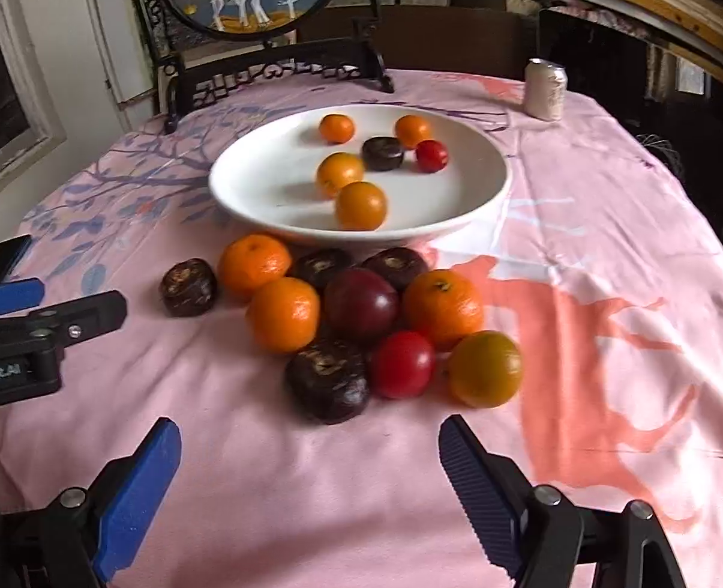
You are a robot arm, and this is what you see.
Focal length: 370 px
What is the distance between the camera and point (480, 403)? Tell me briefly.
The z-distance from the camera to point (480, 403) is 16 cm.
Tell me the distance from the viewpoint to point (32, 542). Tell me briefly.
Relative to the camera, point (32, 542) sits at a depth of 4 cm.
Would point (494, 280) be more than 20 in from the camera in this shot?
No
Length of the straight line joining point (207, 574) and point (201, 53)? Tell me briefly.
The distance of point (207, 574) from point (201, 53) is about 163 cm.
